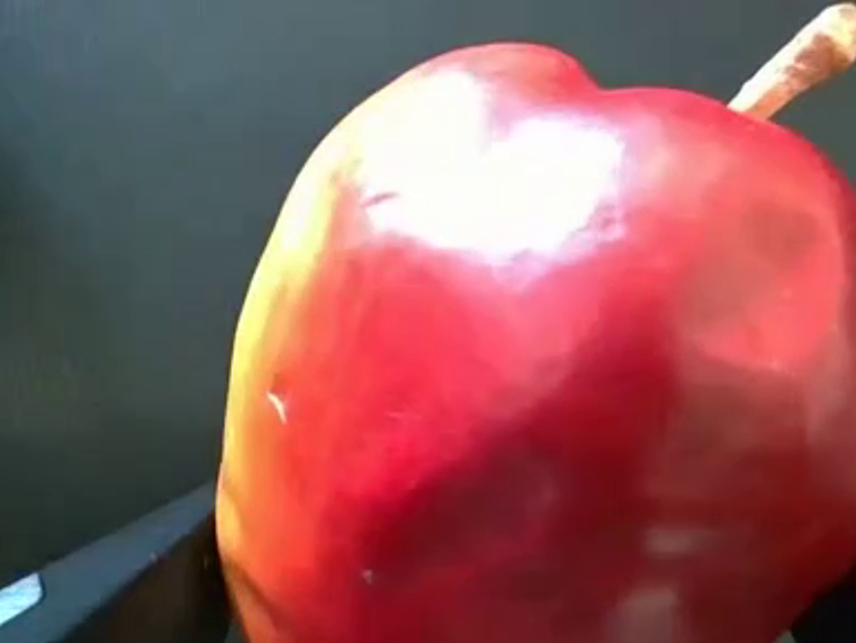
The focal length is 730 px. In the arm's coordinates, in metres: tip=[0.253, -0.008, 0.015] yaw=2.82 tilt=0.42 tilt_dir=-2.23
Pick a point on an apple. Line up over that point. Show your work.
Apple: at (554, 412)
Going straight down, the gripper lands at: (523, 516)
Gap right in the picture: about -0.009 m, ignoring height (the point only appears right of the landing spot because of the viewpoint)
Gap up in the picture: about 0.015 m
Picture right, in the arm's axes = (cos(yaw), sin(yaw)) = (cos(2.82), sin(2.82)) = (-0.949, 0.316)
Picture up, in the arm's axes = (-sin(yaw), cos(yaw)) = (-0.316, -0.949)
Move = gap right * picture right + gap up * picture up = -0.009 * (-0.949, 0.316) + 0.015 * (-0.316, -0.949) = (0.004, -0.017) m
Goal = tip + move = (0.253, -0.008) + (0.004, -0.017) = (0.257, -0.025) m
Distance to move = sqrt(0.004^2 + (-0.017)^2) = 0.017 m
Lined up before the move (within 0.02 m)? 0.017 < 0.02, so yes
